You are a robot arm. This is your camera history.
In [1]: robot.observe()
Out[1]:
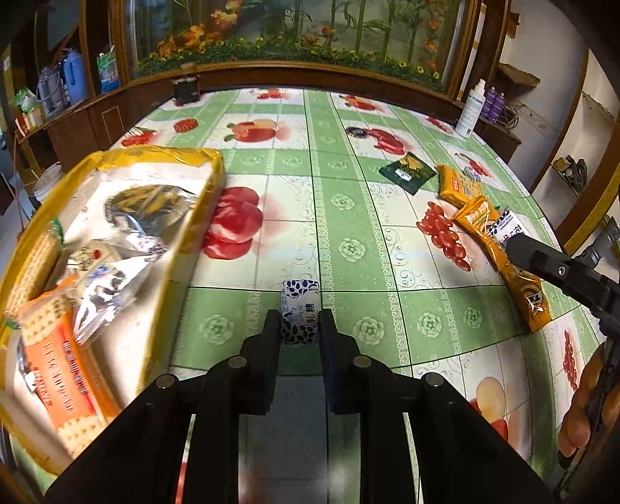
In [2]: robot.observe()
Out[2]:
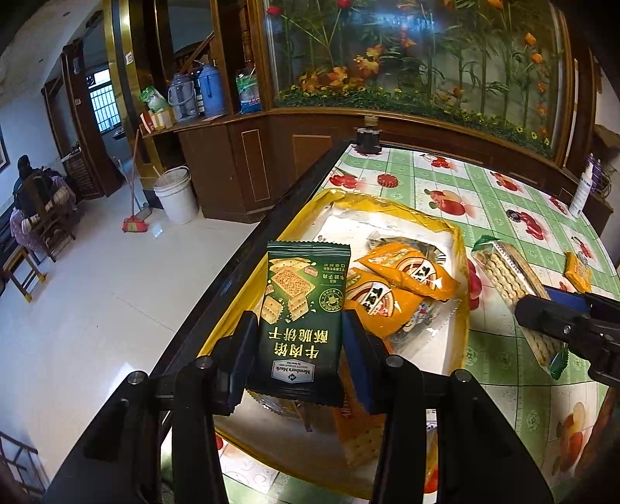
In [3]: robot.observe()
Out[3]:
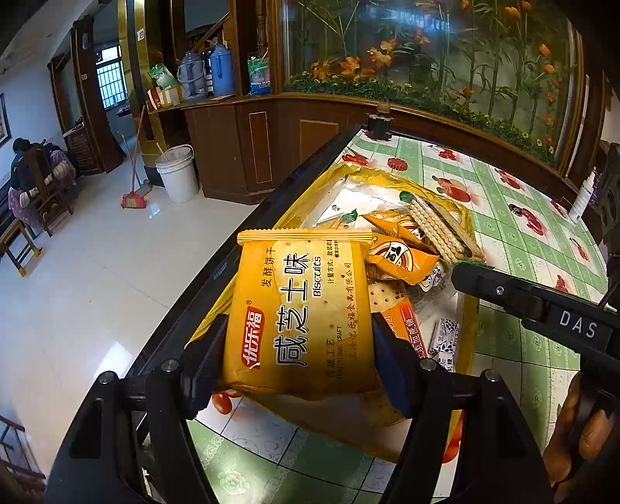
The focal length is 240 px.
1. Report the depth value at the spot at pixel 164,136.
around 150.7 centimetres
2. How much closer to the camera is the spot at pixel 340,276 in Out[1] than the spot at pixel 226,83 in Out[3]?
96.5 centimetres
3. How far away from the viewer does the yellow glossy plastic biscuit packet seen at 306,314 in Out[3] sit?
around 10.3 centimetres
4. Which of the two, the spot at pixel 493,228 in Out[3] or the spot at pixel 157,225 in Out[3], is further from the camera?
the spot at pixel 157,225 in Out[3]
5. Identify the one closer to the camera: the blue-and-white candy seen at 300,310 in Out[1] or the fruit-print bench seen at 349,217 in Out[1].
the blue-and-white candy
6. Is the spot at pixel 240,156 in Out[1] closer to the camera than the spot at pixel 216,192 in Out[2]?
yes
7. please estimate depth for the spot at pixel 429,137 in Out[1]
around 37.9 centimetres
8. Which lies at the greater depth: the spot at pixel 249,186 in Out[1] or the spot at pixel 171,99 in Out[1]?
the spot at pixel 171,99 in Out[1]
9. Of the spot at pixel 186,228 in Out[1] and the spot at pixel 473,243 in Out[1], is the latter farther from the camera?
yes
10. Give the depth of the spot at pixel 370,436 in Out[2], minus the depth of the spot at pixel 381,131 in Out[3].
-37.4 centimetres
